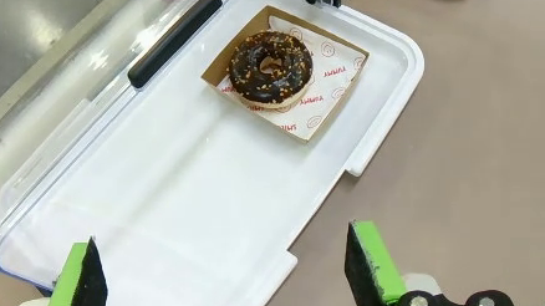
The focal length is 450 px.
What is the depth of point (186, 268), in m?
0.422
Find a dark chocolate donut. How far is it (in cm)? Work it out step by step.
Position in the image: (270, 66)
Endpoints: (233, 54), (307, 82)
Size in the image = sqrt((307 - 233)^2 + (82 - 54)^2) = 79 px
Actual size: about 9.0 cm
Depth = focal length * actual size / size in the image = 450 * 9.0 / 79 = 51.3 cm
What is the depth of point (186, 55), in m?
0.552
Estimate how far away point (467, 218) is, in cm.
39.6
